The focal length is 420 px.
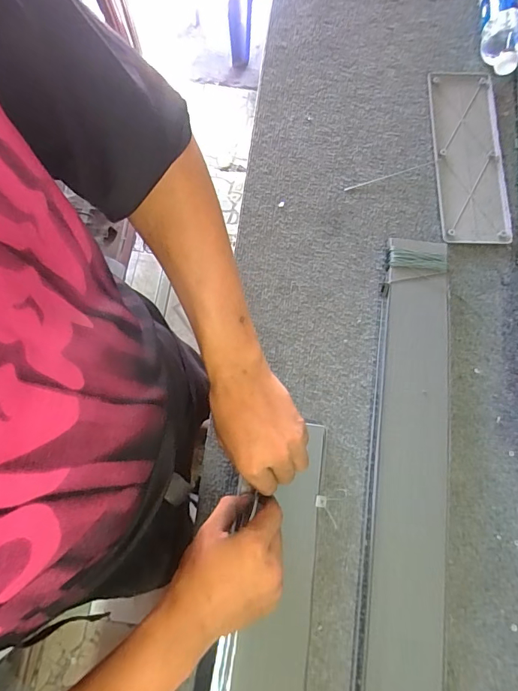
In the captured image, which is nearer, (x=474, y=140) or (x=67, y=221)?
(x=67, y=221)

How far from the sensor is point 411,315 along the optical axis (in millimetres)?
542

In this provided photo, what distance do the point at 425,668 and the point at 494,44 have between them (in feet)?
2.779

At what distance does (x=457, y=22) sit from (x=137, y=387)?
744 mm

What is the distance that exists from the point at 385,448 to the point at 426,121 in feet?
1.593

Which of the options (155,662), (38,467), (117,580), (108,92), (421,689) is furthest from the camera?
(117,580)

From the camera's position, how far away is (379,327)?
55.8 cm

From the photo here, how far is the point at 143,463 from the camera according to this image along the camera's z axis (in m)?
0.356

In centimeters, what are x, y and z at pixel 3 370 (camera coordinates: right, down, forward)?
(-13.5, 1.3, 22.4)

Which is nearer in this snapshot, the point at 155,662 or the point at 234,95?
the point at 155,662

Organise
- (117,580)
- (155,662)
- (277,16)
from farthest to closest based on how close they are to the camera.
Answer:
(277,16), (117,580), (155,662)

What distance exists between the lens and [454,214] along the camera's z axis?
1.905 ft

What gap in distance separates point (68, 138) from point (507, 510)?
605mm

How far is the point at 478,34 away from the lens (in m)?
0.624

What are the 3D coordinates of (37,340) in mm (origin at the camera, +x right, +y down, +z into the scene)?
(-127, -3, 244)

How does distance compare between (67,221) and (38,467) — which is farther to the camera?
(67,221)

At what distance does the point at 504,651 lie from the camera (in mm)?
482

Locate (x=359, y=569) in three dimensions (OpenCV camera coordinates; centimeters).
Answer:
(12.0, 26.3, 50.2)

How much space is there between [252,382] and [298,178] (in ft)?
1.157

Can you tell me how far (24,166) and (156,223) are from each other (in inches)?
4.84

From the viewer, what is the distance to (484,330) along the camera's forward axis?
55.8 centimetres

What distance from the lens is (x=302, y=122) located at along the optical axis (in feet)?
2.049

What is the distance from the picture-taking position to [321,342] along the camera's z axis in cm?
55.7
